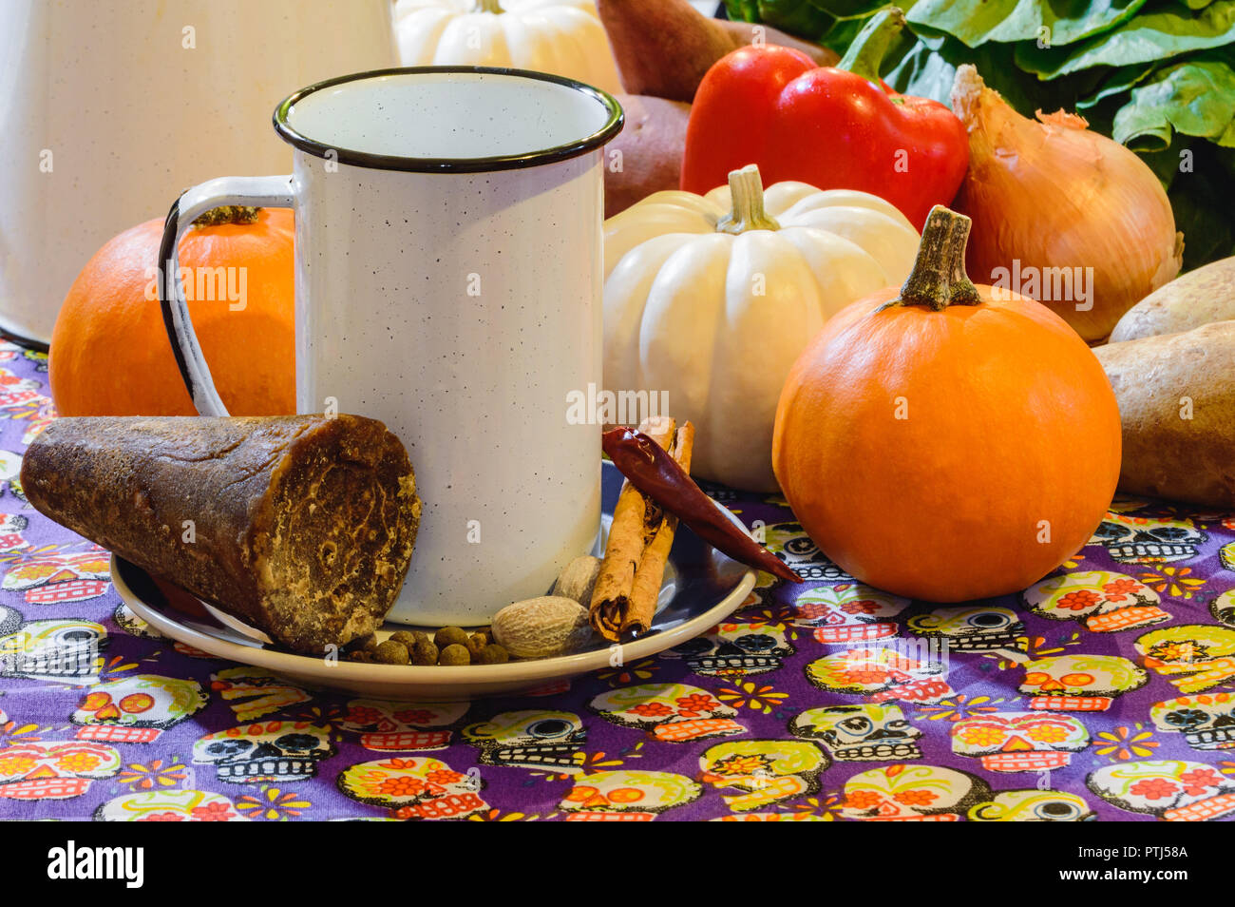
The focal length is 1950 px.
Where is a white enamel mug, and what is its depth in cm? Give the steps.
Pixel: (446, 304)
Endpoints: (396, 72), (510, 601)
Apparent size = sqrt((510 - 396)^2 + (601 - 72)^2) = 541 px
True size: about 13.0 cm
Depth = focal length * true size / apparent size = 1950 * 13.0 / 541 = 46.9 cm
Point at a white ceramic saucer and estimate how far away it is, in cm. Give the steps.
Pixel: (674, 626)
Endpoints: (151, 626), (744, 601)
Apparent size = sqrt((744 - 151)^2 + (626 - 601)^2) = 594 px
True size: about 14.0 cm
Depth = focal length * true size / apparent size = 1950 * 14.0 / 594 = 46.0 cm
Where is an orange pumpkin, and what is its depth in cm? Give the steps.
Pixel: (946, 434)
Endpoints: (887, 289), (1016, 589)
Apparent size = sqrt((1016 - 887)^2 + (589 - 289)^2) = 327 px
True size: about 8.5 cm
Depth = focal length * true size / apparent size = 1950 * 8.5 / 327 = 50.7 cm
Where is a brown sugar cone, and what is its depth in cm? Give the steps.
Pixel: (243, 511)
Endpoints: (25, 460), (410, 552)
Apparent size = sqrt((410 - 25)^2 + (552 - 460)^2) = 396 px
True size: about 9.3 cm
Depth = focal length * true size / apparent size = 1950 * 9.3 / 396 = 45.8 cm
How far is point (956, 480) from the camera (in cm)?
50.0
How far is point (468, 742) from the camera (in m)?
0.457
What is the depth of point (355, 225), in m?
0.454
